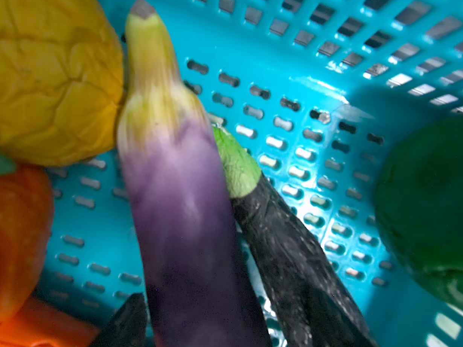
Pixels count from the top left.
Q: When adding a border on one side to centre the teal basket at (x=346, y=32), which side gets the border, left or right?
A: right
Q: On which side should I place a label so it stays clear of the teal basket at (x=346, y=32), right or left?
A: left
